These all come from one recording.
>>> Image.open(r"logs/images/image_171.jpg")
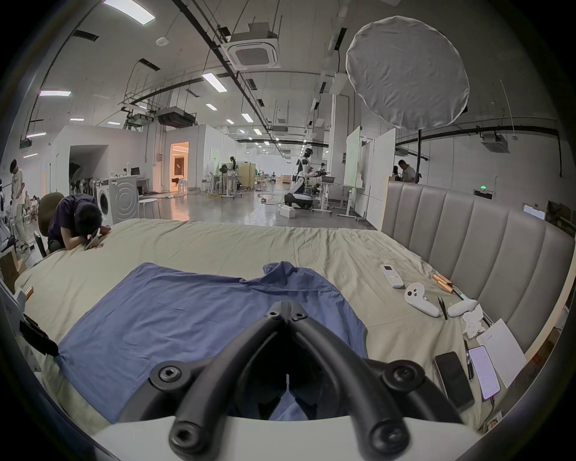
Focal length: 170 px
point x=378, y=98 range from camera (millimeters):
838
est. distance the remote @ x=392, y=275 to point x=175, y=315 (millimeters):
663
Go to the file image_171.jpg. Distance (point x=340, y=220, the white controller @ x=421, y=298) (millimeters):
3174
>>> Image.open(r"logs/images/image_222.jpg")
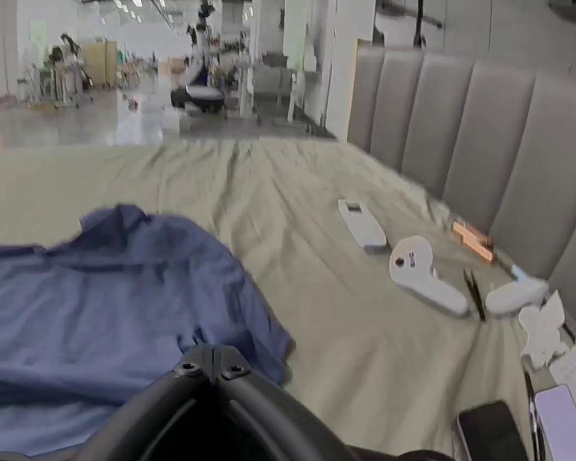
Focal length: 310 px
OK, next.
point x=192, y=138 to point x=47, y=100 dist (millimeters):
4098
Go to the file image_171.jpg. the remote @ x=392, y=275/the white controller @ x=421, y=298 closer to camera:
white controller
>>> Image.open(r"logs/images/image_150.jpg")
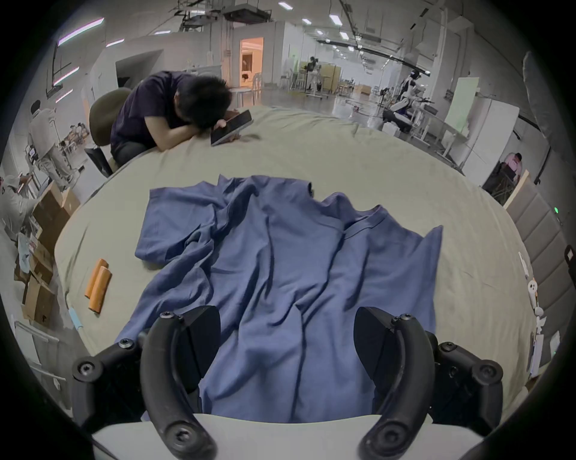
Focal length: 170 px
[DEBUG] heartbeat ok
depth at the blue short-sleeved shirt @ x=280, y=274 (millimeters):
207
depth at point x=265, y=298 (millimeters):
186
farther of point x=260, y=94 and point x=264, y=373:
point x=260, y=94
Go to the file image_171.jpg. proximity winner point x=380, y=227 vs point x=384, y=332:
point x=384, y=332
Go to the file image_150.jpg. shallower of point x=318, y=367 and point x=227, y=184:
point x=318, y=367
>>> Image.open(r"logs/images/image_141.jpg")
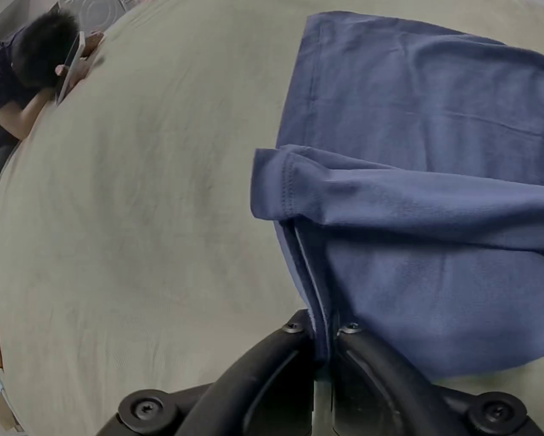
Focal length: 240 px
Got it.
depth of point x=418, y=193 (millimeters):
104
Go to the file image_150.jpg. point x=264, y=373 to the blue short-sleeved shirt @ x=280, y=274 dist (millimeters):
118
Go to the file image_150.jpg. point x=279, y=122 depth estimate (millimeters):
586
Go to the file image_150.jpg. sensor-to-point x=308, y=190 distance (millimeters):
287
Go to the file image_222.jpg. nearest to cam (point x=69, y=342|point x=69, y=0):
point x=69, y=342
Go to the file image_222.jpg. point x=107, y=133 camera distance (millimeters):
2710
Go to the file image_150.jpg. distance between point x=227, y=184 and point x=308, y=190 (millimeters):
138
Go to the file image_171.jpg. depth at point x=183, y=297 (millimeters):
367
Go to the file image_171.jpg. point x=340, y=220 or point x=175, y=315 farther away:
point x=340, y=220
